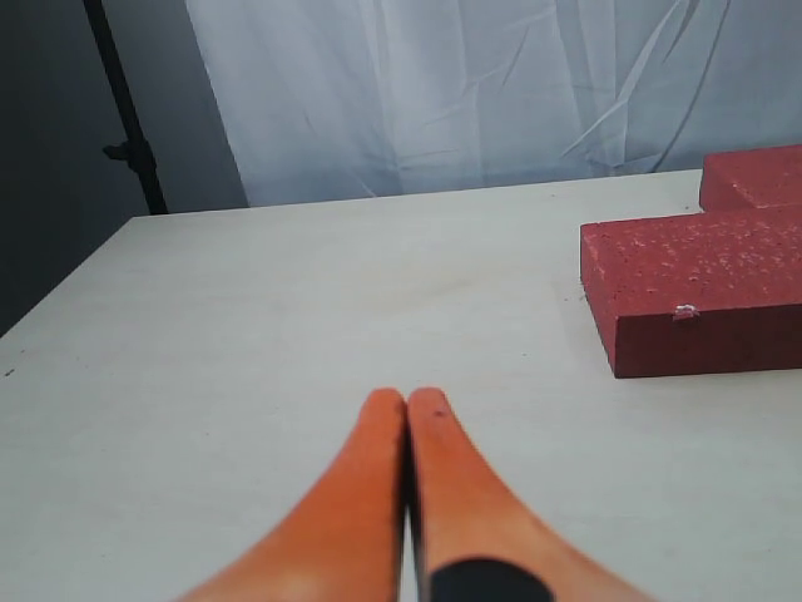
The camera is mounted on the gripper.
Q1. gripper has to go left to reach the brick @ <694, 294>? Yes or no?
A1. no

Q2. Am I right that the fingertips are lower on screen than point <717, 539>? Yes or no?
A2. no

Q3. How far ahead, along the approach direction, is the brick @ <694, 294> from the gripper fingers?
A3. 247 millimeters

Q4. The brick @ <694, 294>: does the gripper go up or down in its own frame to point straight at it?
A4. down

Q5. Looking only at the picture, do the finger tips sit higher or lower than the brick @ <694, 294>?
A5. lower

